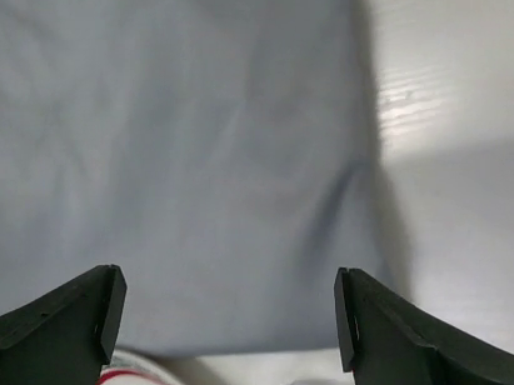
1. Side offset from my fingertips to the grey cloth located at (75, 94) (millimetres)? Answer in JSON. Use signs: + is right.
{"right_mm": -110}
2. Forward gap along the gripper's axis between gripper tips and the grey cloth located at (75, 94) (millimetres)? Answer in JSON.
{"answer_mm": 192}
